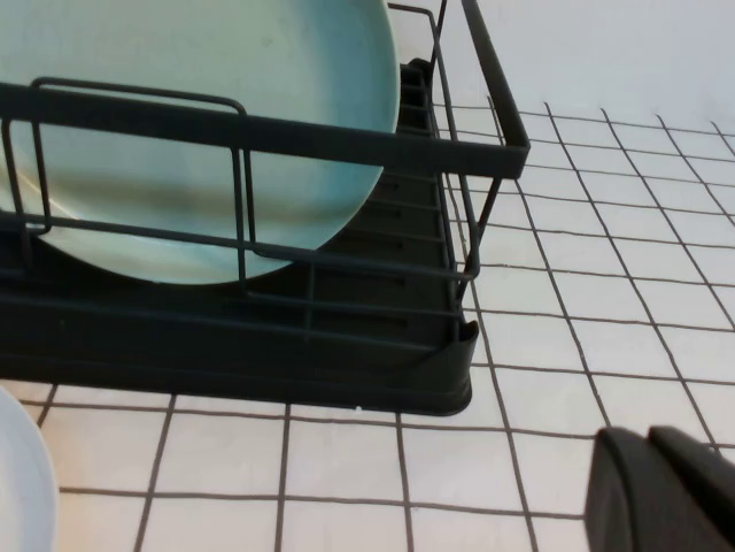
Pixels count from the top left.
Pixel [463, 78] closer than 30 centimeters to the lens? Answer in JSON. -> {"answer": false}
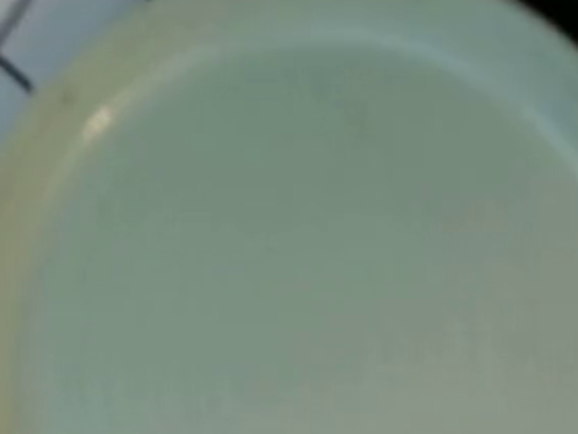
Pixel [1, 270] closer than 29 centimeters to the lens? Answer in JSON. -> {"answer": false}
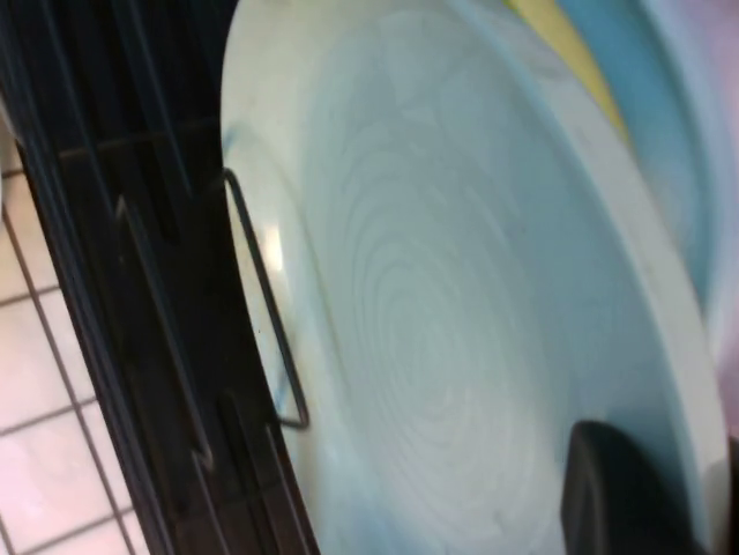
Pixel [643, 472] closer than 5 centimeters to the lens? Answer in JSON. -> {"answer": false}
